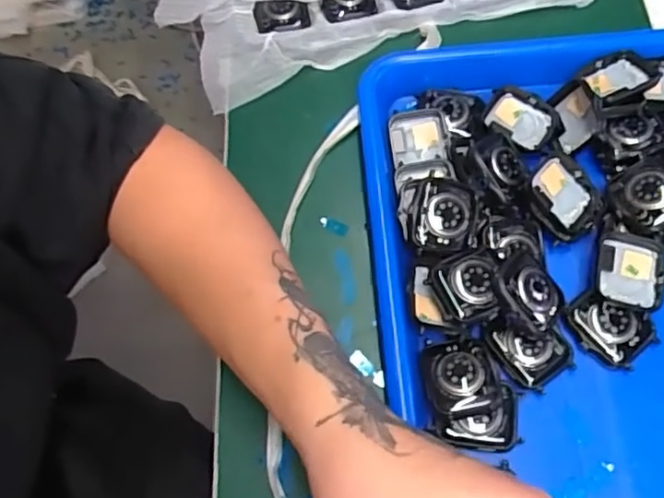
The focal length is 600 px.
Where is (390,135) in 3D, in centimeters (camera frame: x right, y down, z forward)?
(3.8, -7.3, 38.0)

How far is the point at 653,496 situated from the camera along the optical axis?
0.297 meters

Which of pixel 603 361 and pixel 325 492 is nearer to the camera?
pixel 325 492

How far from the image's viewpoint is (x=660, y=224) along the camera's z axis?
32.6 centimetres

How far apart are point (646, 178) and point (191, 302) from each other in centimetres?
26.2

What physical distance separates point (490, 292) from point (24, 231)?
0.239 metres

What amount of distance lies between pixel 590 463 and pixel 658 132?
0.650 feet

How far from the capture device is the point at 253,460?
1.042ft

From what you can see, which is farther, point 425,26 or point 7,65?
point 425,26

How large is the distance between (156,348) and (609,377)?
98.3 centimetres

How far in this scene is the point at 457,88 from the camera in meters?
0.393

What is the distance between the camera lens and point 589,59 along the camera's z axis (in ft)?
1.257

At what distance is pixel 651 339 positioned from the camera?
0.318 m

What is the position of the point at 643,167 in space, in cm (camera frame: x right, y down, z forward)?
(18.1, -4.7, 34.0)

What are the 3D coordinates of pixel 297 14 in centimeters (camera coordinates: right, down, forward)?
(-2.5, -16.8, 43.0)

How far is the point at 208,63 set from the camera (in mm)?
423

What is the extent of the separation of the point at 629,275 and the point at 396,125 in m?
0.164

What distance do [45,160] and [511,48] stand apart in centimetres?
28.4

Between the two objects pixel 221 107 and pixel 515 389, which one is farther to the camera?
pixel 221 107

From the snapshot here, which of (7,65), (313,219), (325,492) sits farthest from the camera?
(313,219)

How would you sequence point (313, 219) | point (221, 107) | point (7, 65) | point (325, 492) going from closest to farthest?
point (325, 492) → point (7, 65) → point (313, 219) → point (221, 107)

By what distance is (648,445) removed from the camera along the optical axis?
0.307 meters

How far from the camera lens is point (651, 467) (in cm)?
30.3
